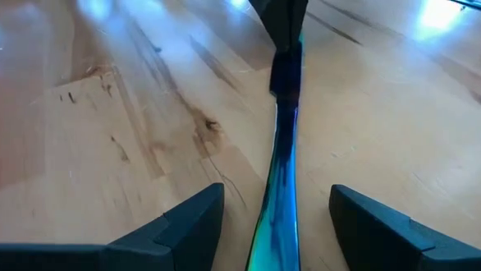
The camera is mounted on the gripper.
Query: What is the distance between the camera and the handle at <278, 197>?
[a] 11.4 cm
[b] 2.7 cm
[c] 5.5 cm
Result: a
